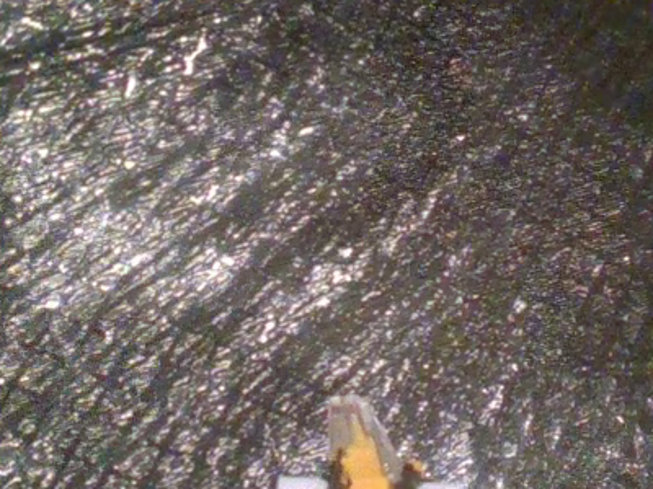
Which of the two, pixel (30, 4) or pixel (568, 362), is further from the camera? pixel (568, 362)
Find the depth of pixel (613, 303). (in cm) Number only. 26.2
please estimate depth for pixel (469, 62)
(in cm) Number only. 24.7
is the camera less than 60 centimetres away from pixel (288, 10)
Answer yes or no. Yes
Find the distance between pixel (173, 251) and the camera. (in cm) Number only. 23.0
